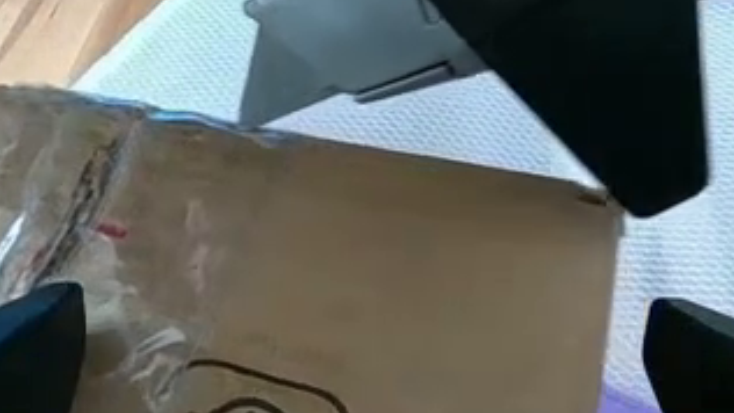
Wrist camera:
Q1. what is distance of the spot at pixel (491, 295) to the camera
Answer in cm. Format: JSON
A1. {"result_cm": 11}

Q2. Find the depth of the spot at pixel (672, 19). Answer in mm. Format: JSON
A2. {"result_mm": 96}

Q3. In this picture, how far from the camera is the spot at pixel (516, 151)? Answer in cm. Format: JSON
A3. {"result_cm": 29}

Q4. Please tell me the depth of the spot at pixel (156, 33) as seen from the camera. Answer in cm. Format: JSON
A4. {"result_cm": 35}

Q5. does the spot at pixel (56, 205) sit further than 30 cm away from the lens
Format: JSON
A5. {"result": false}

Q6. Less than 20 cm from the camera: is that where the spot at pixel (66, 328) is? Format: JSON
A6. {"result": true}

